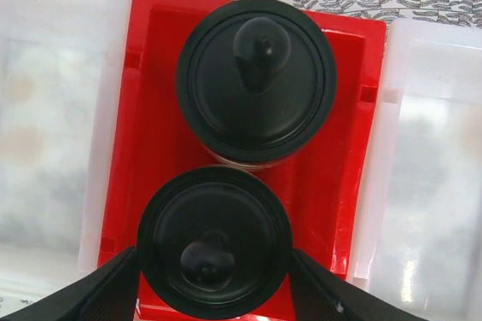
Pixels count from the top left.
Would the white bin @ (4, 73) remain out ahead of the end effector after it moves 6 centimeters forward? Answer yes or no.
Yes.
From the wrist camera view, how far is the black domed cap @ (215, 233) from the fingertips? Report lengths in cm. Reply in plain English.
The distance separating the black domed cap @ (215, 233) from the fingertips is 3.0 centimeters.
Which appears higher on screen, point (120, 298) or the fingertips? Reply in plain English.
The fingertips are higher in the 2D image.
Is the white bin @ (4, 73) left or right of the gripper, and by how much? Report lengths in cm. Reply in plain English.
The off-center distance of the white bin @ (4, 73) from the gripper centerline is 14.8 centimeters left.
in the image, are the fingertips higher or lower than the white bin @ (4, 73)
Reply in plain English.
In the image, the fingertips appear lower than the white bin @ (4, 73).
